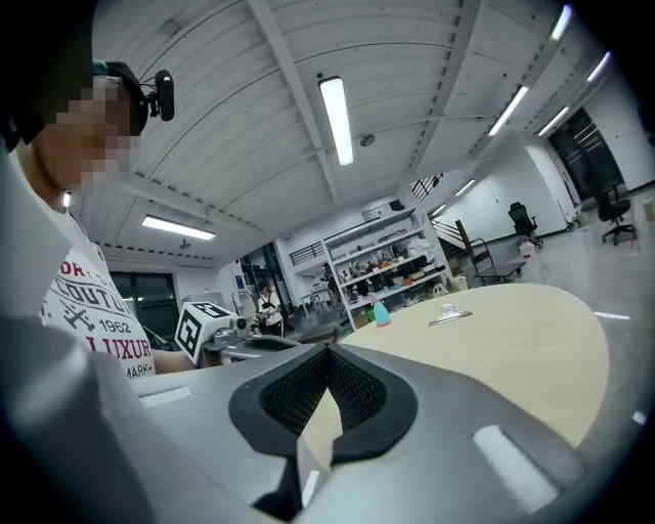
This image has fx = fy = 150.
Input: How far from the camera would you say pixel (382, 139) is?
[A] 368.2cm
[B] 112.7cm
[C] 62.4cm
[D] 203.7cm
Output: [D] 203.7cm
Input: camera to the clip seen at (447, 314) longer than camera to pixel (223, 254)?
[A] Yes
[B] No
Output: [B] No
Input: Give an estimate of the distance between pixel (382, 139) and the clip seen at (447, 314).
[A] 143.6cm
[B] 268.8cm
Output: [B] 268.8cm
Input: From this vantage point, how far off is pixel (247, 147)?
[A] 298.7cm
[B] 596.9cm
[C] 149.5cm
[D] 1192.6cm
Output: [C] 149.5cm
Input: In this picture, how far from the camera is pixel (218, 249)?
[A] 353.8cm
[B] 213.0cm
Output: [A] 353.8cm
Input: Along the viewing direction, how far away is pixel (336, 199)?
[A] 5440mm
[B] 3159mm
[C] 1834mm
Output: [B] 3159mm
